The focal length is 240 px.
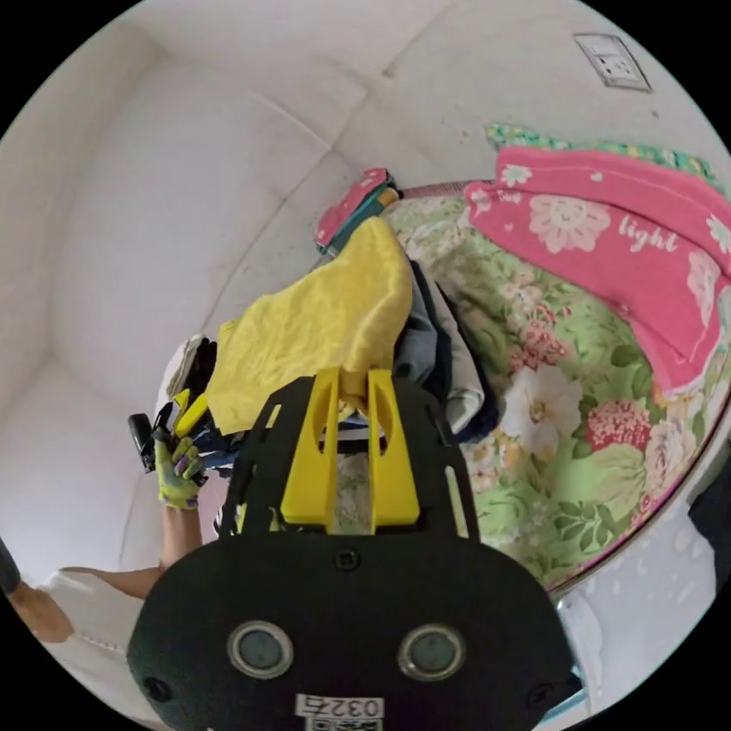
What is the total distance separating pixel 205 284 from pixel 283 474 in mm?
1311

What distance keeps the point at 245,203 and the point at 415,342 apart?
118.2 cm

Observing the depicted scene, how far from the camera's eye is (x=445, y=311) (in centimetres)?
23.5

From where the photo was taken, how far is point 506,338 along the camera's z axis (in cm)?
25.4

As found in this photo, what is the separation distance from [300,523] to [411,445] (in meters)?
0.043

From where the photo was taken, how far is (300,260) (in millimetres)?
1084

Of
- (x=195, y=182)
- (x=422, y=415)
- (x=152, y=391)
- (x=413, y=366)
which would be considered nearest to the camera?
(x=422, y=415)

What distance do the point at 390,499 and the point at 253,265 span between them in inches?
48.82

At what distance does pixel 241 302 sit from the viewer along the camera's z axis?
112.0 cm

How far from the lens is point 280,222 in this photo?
97.1cm

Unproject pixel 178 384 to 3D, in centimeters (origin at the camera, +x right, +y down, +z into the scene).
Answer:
(-32.0, 3.1, 34.0)

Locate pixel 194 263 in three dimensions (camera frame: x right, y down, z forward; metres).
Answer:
(-0.837, -0.509, 0.955)

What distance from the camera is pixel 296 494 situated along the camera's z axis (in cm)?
6.2

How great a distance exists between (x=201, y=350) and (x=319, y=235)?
0.714 metres

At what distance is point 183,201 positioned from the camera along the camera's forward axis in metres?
0.788

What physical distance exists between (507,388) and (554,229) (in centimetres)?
21.1

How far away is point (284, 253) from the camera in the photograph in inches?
41.38

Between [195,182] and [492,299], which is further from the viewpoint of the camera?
[195,182]

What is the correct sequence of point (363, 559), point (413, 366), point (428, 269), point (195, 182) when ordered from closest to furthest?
1. point (363, 559)
2. point (413, 366)
3. point (428, 269)
4. point (195, 182)

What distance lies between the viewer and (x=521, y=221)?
0.268 m

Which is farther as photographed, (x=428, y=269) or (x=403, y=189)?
(x=403, y=189)

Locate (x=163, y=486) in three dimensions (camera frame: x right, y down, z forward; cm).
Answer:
(-31.7, 18.9, 26.9)

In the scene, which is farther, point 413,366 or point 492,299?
point 492,299
